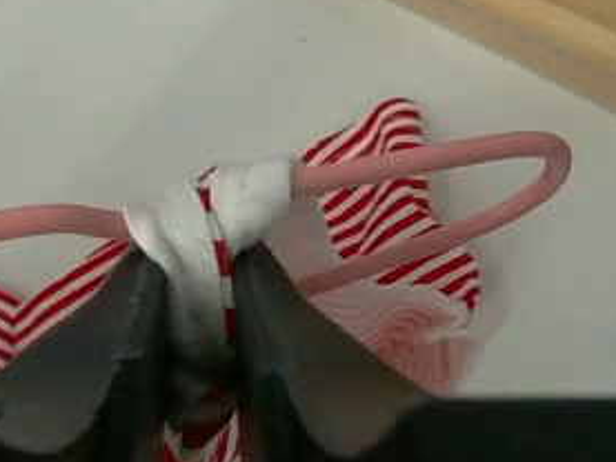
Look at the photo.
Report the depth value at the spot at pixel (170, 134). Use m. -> 0.515 m
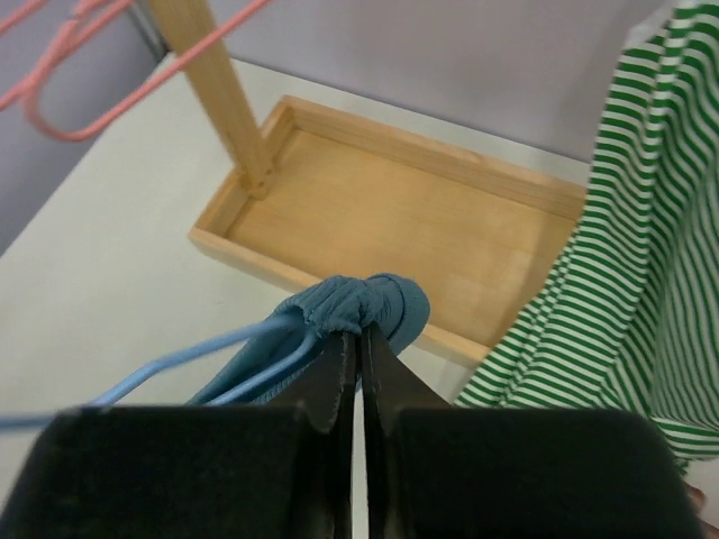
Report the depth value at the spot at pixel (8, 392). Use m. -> 0.509 m
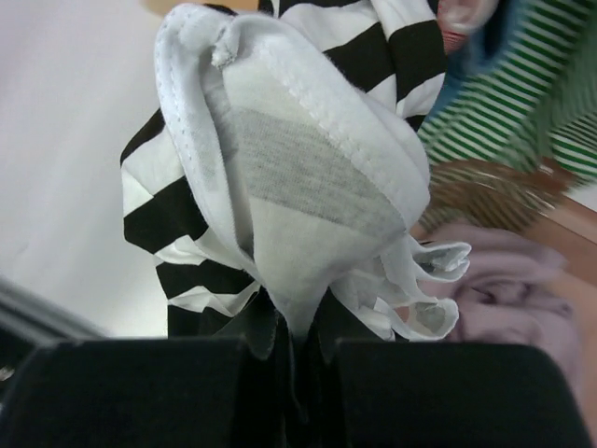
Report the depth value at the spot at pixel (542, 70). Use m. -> 0.368 m
